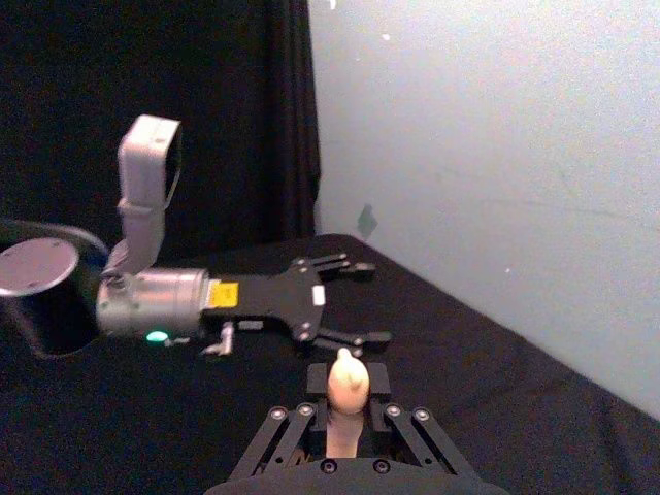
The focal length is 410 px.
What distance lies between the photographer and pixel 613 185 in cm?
38.8

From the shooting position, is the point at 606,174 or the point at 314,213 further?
the point at 314,213

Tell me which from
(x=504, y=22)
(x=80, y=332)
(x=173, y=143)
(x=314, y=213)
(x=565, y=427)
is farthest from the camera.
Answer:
(x=314, y=213)

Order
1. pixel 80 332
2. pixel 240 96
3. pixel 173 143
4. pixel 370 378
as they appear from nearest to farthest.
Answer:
pixel 370 378, pixel 173 143, pixel 80 332, pixel 240 96

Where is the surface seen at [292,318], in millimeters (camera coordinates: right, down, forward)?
(-28, 55, 318)

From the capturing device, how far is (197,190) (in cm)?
88.5

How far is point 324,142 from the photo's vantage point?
903 mm

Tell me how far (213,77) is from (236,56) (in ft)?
0.217

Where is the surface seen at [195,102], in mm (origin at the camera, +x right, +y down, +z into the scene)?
(-272, -299, 830)

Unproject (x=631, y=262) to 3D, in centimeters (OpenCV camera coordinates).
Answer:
(29.2, 1.4, 38.6)

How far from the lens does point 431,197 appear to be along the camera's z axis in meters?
0.626

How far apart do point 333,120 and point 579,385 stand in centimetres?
64.5

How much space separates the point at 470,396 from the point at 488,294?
0.601 feet

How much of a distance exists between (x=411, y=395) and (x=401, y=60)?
489 mm

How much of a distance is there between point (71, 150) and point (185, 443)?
646 mm

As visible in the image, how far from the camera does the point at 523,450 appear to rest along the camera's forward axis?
354 mm

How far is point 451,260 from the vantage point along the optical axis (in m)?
0.611

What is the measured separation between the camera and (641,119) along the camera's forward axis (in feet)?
1.170

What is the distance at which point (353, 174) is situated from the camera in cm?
81.9

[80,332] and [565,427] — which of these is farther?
[565,427]

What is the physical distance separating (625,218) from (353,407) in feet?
1.228

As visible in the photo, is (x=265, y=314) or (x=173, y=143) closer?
(x=173, y=143)

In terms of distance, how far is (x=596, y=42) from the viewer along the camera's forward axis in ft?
1.241
